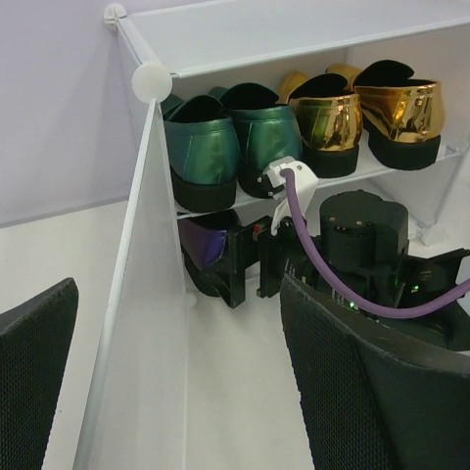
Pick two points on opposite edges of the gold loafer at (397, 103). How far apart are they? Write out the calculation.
True size ≈ 15.7 cm
Edges: (375, 62), (431, 163)
Size in the image = √((431 - 375)² + (163 - 62)²) = 115 px
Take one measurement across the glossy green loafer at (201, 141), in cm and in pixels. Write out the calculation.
True size ≈ 14.0 cm
Edges: (196, 97), (211, 210)
Size in the image = √((211 - 196)² + (210 - 97)²) = 114 px
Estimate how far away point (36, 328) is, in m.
0.11
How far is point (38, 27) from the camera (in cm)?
56.1
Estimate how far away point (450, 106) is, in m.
0.50
